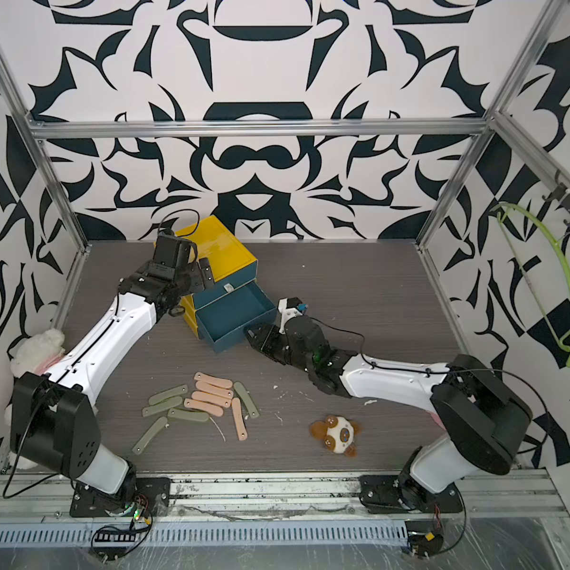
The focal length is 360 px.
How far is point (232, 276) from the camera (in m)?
0.85
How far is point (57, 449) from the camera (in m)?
0.43
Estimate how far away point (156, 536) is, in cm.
71.5
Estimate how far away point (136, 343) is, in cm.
56.4
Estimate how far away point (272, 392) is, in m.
0.91
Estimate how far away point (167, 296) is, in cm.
59.6
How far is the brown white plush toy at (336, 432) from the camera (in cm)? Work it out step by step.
Actual size ~ 7.6 cm
Edges: (330, 449), (342, 416)
Size in the image = sqrt((342 - 330)**2 + (449 - 416)**2) = 35 px
Distance from the camera = focal length * actual size / size in the image = 360 * 7.6 / 35 = 78.2 cm
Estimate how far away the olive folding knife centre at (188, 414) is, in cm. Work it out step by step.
Actual size ~ 10.0 cm
Edges: (167, 411), (208, 418)
Size in the image = sqrt((208 - 167)**2 + (418 - 411)**2) = 42 px
Distance from the camera = focal length * actual size / size in the image = 360 * 10.0 / 42 = 85.7 cm
